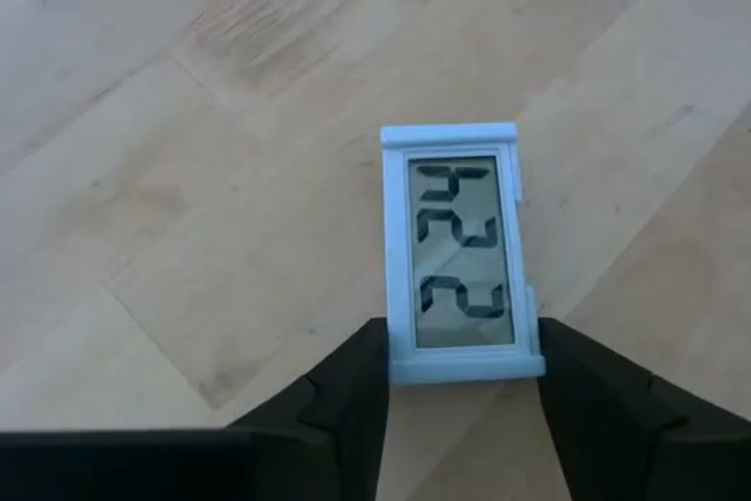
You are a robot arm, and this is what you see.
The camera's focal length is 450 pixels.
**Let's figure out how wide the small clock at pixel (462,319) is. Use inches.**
1.2 in

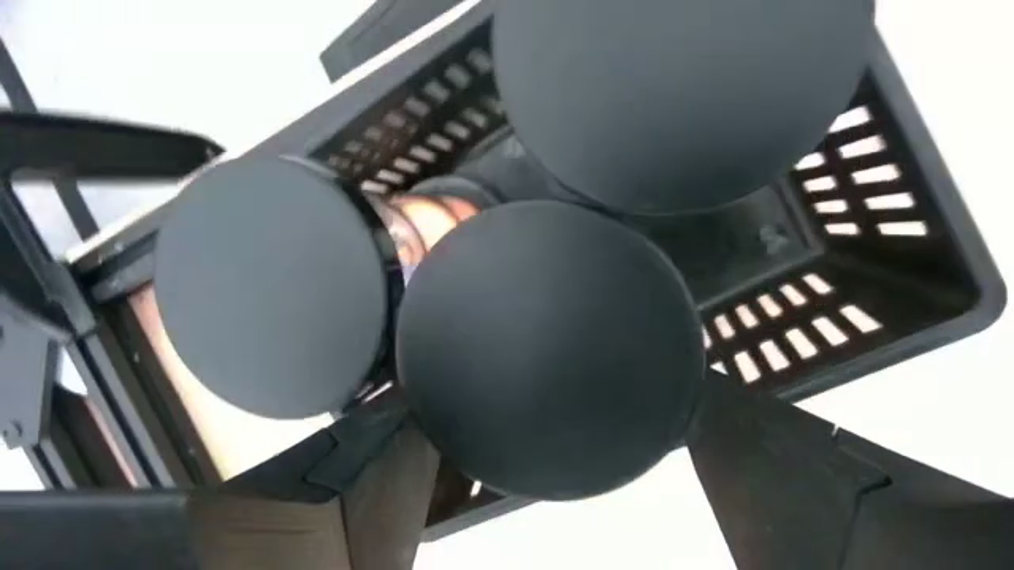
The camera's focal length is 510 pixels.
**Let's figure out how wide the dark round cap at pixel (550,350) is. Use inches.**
1.8 in

